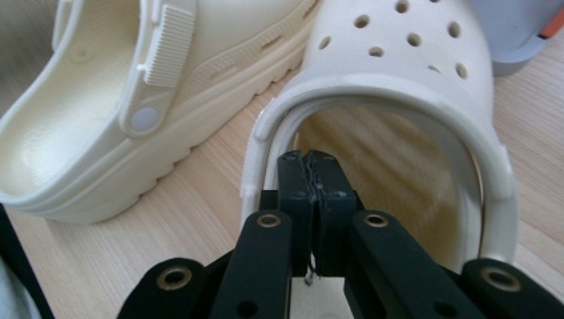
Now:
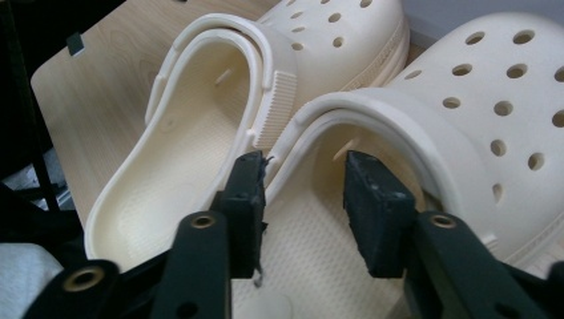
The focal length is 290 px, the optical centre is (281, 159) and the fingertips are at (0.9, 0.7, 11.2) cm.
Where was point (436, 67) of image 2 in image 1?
[339, 27]
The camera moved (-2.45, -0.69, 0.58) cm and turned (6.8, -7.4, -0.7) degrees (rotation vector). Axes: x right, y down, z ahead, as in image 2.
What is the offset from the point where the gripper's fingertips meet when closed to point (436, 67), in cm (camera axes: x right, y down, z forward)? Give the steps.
Same point in image 1: (339, 27)
Lens distortion: small
Corrected for the turn = (339, 27) rotated by (-6.8, 7.4, 0.7) degrees = (377, 64)
Shift in x = 377 - 436 = -59 px
Pixels from centre = 377 - 281 = 96 px
Depth = (focal length * move right - pixels from centre * move ahead) / shift = (290 * (-2.45) - 96 * 0.58) / (-59) = (-710.5 - 55.68) / (-59) = -766.18 / (-59) = 13.0 cm
Right of the camera = (x - centre x) * depth / focal length = (436 - 281) * 13.0 / 290 = 6.9 cm
Down from the camera = (y - centre y) * depth / focal length = (67 - 159) * 13.0 / 290 = -4.1 cm
Offset = (right, down, depth) - fingertips = (6.9, -4.1, 13.0) - (0.9, 0.7, 11.2) = (6.0, -4.8, 1.8) cm
Between the fingers? no
